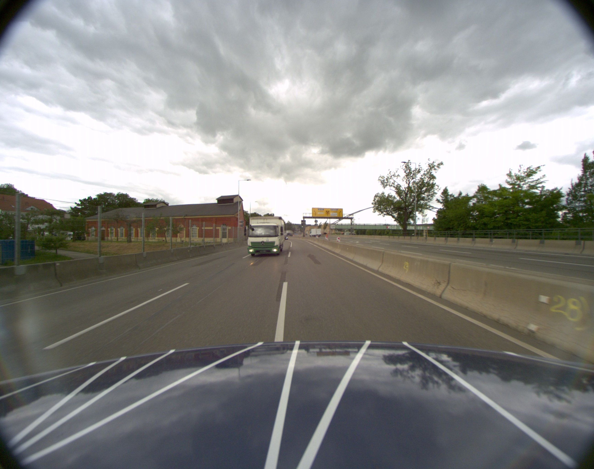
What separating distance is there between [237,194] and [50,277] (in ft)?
129

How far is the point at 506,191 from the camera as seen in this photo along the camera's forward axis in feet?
62.0

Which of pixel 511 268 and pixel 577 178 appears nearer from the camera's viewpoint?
pixel 511 268

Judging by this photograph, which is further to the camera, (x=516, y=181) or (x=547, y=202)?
(x=516, y=181)

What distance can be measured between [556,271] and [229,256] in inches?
707

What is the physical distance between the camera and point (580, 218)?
1631 centimetres

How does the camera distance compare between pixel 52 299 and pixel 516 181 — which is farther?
pixel 516 181

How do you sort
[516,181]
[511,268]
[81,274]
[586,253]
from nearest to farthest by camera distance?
1. [81,274]
2. [511,268]
3. [586,253]
4. [516,181]

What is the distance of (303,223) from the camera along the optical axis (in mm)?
58708

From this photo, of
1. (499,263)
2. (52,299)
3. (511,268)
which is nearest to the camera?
(52,299)

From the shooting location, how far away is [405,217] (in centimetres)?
4336

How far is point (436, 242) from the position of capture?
24.0m

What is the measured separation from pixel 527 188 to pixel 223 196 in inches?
1794

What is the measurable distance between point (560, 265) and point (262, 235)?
15.6 m

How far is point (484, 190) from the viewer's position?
23.8 metres

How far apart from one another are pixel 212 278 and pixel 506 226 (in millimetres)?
27817

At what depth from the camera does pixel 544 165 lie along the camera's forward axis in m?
18.4

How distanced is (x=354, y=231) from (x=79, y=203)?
80474 millimetres

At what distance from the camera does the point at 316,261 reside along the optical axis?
40.9 feet

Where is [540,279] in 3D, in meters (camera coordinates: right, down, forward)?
(7.95, 1.40, 6.84)

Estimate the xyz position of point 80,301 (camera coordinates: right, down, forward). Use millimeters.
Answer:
(-6040, 1780, 5777)

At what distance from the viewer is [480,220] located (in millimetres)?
23260

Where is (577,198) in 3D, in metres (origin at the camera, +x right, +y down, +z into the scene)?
(21.97, -2.97, 16.41)
